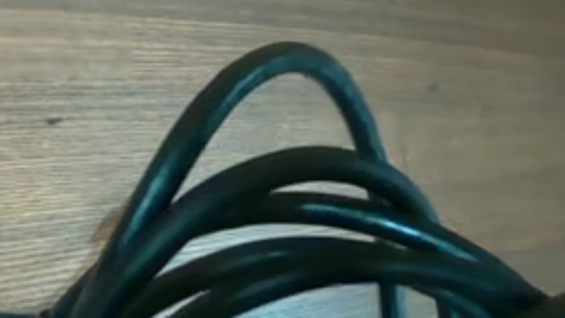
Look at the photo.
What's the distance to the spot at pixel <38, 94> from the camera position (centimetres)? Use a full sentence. Looking through the camera, the spot at pixel <38, 94> is about 30.3 cm away.
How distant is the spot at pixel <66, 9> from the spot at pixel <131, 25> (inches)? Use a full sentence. The actual distance between the spot at pixel <131, 25> and the spot at pixel <66, 9> is close to 1.3 in.
